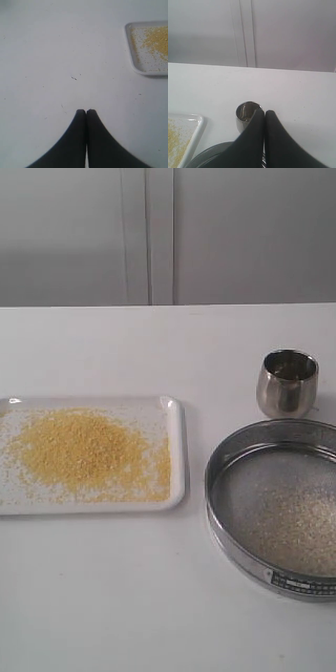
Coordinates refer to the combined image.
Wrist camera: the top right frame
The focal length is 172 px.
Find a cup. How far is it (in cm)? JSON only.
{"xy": [244, 112], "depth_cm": 47.9}
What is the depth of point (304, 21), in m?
1.00
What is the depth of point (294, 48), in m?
1.12
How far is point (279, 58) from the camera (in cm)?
118.7
